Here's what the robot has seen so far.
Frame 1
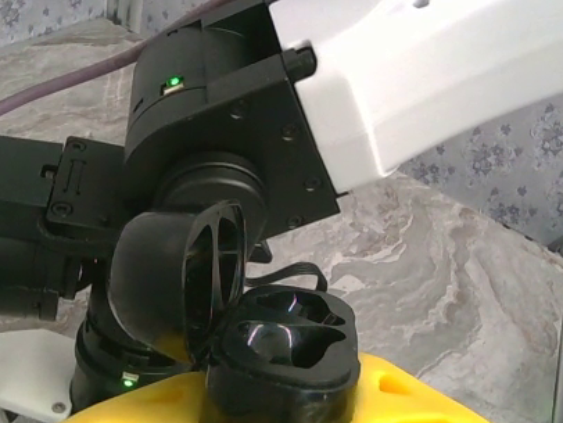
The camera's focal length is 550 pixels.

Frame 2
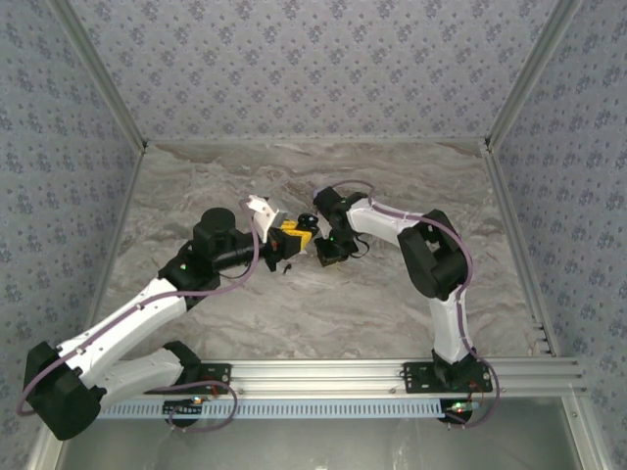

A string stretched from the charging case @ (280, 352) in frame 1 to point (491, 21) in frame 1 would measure 4.6 inches.
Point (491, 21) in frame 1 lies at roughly 6.0 inches from the camera.
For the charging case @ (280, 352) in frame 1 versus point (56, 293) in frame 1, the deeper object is point (56, 293) in frame 1.
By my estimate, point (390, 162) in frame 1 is 6.8 inches from the camera.
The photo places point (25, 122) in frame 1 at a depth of 21.9 inches.
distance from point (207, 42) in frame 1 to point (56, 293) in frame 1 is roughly 4.0 inches
